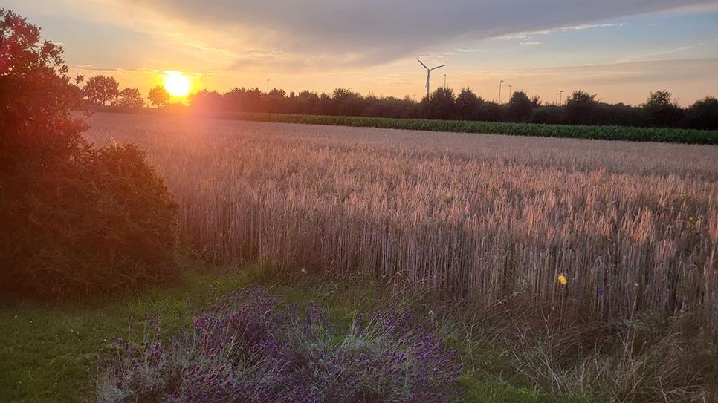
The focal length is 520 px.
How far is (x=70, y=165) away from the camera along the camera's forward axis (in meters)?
4.98

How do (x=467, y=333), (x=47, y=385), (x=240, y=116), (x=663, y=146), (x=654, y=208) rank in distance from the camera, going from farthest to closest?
(x=240, y=116), (x=663, y=146), (x=654, y=208), (x=467, y=333), (x=47, y=385)

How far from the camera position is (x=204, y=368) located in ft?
10.1

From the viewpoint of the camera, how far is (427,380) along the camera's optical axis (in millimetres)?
3275

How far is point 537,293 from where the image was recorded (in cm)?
449

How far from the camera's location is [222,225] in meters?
6.69

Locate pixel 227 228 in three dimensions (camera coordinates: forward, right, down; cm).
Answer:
(663, -166, 35)

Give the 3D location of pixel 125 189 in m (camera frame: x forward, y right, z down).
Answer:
(5.31, -2.37, -0.12)

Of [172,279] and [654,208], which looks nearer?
[172,279]

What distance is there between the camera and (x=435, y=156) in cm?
1734

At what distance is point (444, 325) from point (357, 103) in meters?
65.8

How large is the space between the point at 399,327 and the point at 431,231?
4.26 ft

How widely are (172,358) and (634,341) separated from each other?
3.43 meters

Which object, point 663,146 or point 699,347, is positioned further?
point 663,146

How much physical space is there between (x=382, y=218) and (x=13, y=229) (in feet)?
11.4

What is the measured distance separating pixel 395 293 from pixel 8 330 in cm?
326

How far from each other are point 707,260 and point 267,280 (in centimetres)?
414

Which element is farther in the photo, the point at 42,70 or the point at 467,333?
the point at 42,70

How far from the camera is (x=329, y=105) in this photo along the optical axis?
7006 cm

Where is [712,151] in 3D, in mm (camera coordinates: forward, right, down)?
(26531, 17922, -2563)

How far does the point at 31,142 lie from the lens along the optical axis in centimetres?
498

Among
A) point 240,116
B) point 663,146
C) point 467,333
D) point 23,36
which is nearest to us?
point 467,333

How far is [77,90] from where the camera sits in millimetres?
5363
